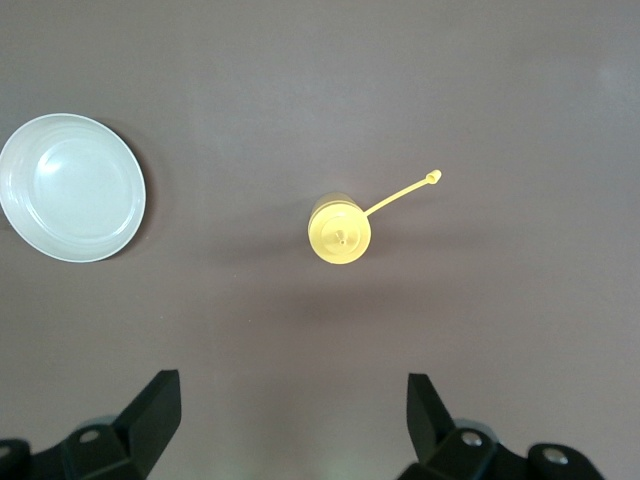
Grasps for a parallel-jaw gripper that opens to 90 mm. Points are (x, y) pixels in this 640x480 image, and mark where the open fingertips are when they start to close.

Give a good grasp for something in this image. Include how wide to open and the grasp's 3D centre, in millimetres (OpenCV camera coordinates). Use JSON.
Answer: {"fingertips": [[301, 239], [377, 222]], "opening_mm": 82, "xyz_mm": [17, -11, 405]}

